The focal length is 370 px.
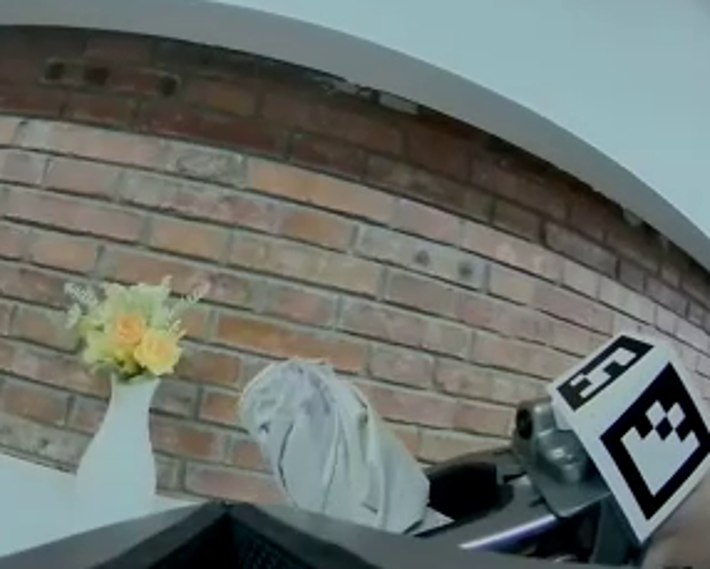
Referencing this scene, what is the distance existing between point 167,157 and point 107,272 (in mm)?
192

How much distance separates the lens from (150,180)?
18.90 inches

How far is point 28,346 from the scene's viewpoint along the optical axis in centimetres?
39.4

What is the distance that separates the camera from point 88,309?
0.36 m

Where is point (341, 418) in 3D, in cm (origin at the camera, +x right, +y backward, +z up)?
(-0.5, -18.1, -6.6)

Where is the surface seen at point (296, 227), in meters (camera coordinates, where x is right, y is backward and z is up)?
(-0.083, -0.556, 0.086)

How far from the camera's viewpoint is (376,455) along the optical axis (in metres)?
0.18

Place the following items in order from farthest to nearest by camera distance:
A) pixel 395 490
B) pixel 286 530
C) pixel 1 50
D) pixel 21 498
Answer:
1. pixel 1 50
2. pixel 21 498
3. pixel 395 490
4. pixel 286 530

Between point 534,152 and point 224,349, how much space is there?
2.022ft

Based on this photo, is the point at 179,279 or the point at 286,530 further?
the point at 179,279

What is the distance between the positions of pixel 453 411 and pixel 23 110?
2.812ft

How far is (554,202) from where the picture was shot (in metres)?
0.74

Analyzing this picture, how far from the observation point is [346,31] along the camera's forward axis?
1.477 ft

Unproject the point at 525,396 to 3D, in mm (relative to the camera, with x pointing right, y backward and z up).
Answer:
(320, -694, -196)

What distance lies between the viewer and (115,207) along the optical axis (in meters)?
0.46

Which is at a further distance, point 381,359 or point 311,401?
point 381,359

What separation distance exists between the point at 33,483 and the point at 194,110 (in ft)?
1.98

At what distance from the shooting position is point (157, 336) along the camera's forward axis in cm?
31.8

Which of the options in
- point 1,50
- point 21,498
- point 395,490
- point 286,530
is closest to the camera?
point 286,530

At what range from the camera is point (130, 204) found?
46.8 cm

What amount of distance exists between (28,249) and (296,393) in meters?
0.50

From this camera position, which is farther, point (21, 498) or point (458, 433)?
point (458, 433)

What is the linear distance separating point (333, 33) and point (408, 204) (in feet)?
0.91
